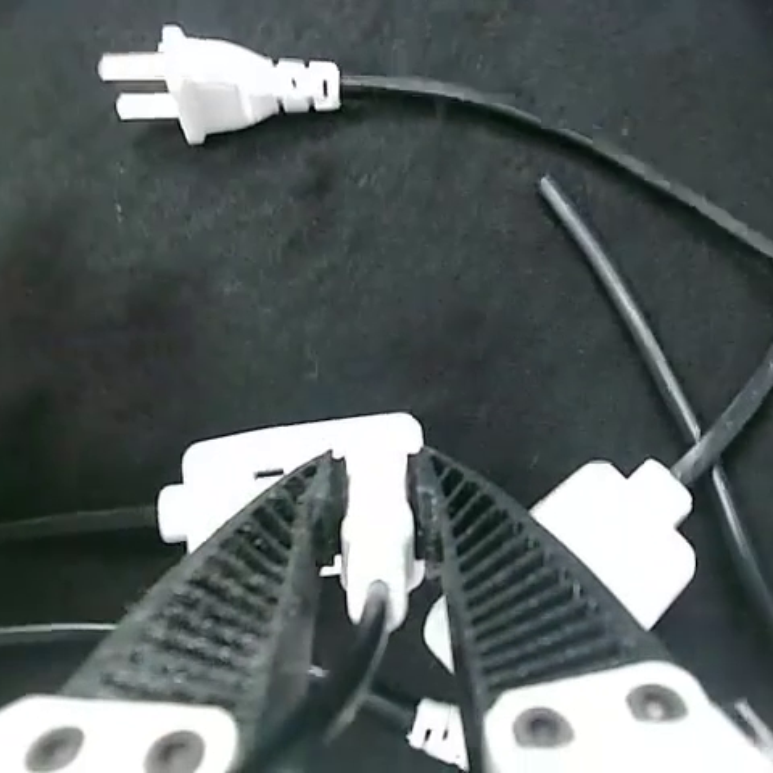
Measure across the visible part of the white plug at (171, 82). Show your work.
Real size ≈ 5.2 cm
Opposite edges: (98, 65), (301, 112)
Size in pixels = √((301 − 98)² + (112 − 65)²) = 208 px
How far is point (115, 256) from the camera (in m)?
0.18
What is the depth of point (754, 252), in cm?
16.5
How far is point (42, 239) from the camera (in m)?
0.18
